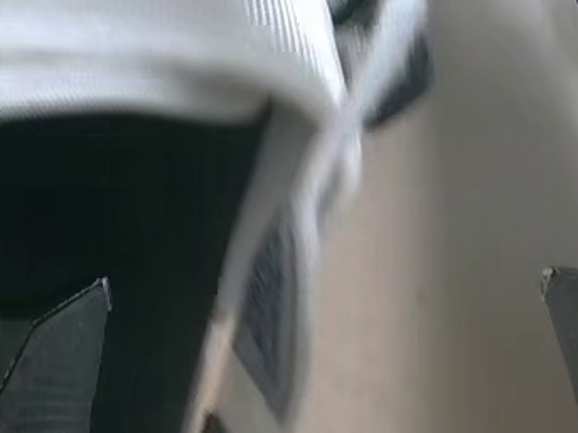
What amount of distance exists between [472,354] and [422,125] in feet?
0.330

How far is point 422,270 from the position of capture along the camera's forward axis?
225mm

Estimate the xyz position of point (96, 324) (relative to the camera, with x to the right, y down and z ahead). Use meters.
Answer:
(-0.029, 0.016, 0.097)

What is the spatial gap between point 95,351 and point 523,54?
0.301 metres

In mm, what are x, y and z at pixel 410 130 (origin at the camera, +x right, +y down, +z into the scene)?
(48, -34, 267)

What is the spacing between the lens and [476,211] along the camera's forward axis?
0.835ft

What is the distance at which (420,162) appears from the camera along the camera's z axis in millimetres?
258

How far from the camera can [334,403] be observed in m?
0.184

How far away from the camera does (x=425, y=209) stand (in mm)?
243

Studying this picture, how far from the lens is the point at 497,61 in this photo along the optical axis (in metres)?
0.326

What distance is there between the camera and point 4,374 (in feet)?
0.215

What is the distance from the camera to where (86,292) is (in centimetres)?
9.4

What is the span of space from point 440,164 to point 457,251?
4.1cm

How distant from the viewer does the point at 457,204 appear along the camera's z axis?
0.828ft

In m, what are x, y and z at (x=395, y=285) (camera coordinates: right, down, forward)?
(0.035, 0.023, 0.217)
